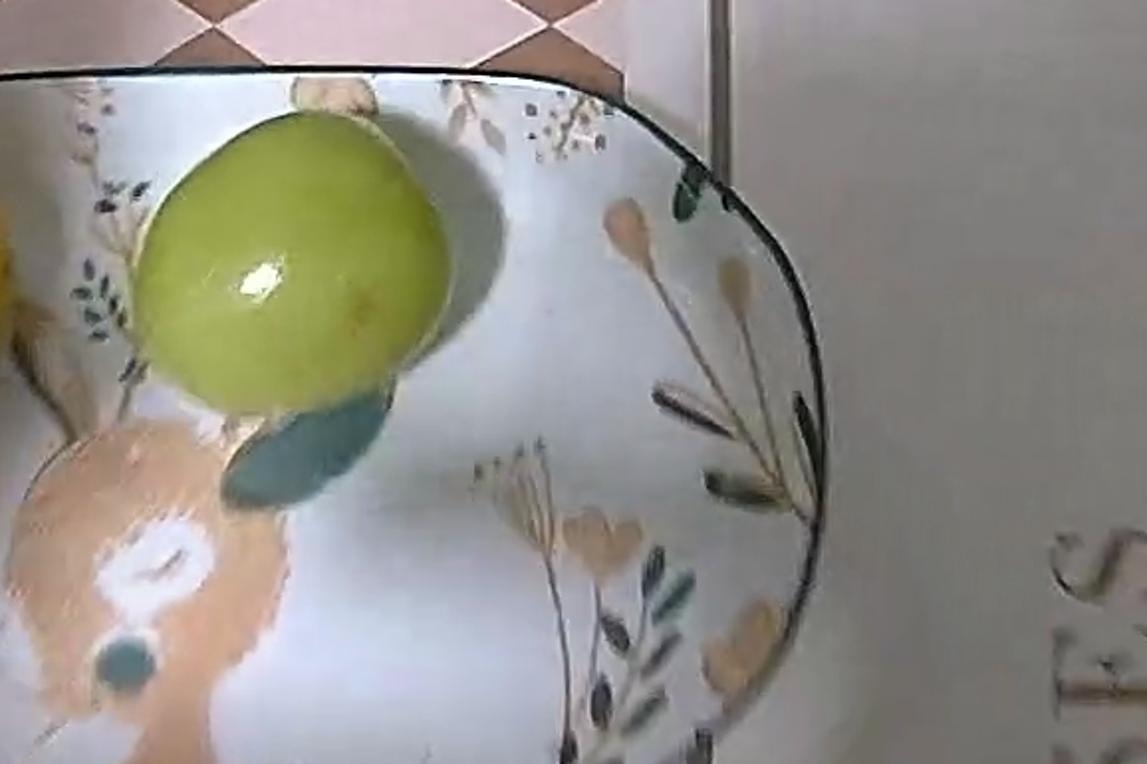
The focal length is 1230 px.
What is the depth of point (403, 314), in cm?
21.7
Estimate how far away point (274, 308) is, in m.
0.210
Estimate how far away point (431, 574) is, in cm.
24.1
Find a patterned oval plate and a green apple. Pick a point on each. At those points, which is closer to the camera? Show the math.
Patterned oval plate: at (423, 626), depth ≈ 23.8 cm
Green apple: at (290, 276), depth ≈ 20.9 cm
Comparison: 20.9 < 23.8
Closer: green apple
